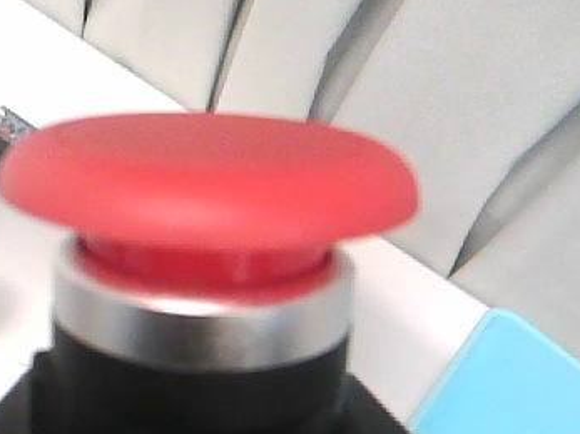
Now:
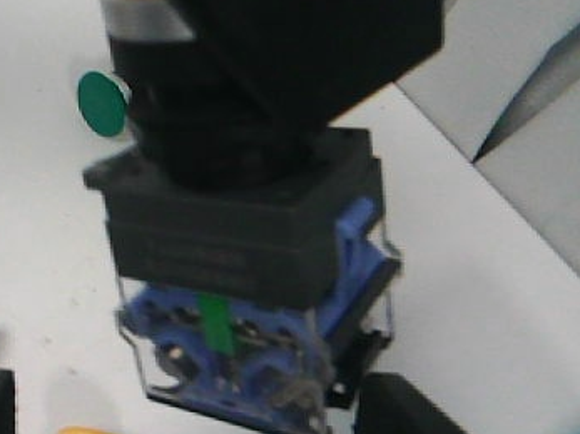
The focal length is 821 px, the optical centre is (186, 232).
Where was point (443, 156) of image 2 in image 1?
hidden
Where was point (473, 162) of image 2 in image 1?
hidden
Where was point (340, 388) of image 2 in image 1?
moved
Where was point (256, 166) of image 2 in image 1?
moved
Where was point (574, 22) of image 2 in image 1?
[339, 29]
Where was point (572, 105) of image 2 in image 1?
[358, 102]
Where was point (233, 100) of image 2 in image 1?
moved
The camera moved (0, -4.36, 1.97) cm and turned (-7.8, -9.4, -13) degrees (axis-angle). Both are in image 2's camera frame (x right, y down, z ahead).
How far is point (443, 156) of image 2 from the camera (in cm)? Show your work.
Same point in image 1: hidden, so can't triangulate
Depth ≈ 54.4 cm
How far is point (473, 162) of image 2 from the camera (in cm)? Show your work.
Same point in image 1: hidden, so can't triangulate
Depth ≈ 55.4 cm
